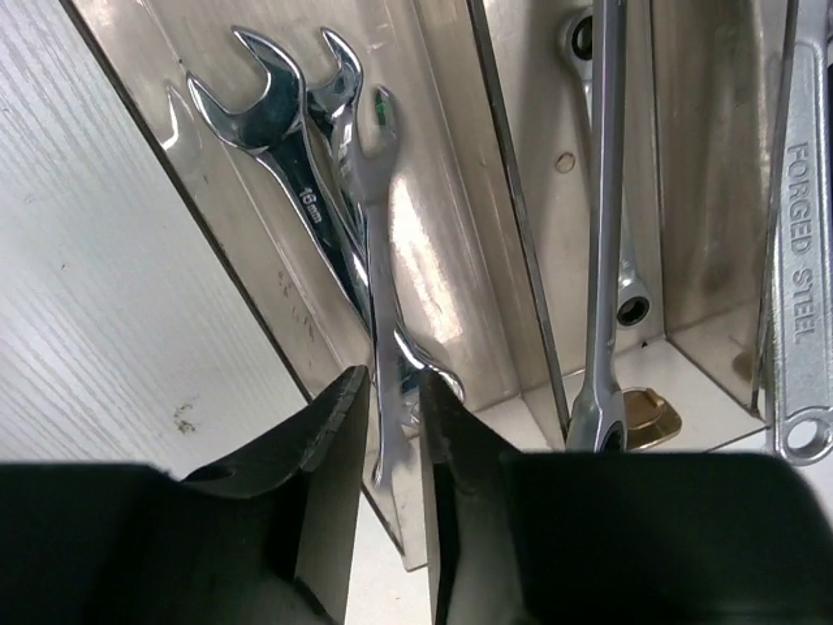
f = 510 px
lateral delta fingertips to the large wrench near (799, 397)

For the large wrench near (799, 397): 15.3 centimetres right.

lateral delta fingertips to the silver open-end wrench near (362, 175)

For the silver open-end wrench near (362, 175): 1.2 centimetres left.

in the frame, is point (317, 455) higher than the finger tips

No.

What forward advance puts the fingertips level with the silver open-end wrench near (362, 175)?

It's 7.2 centimetres.

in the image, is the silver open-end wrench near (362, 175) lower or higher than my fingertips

The silver open-end wrench near (362, 175) is higher in the image.

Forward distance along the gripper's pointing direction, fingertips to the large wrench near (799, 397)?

About 1.8 centimetres, forward only.

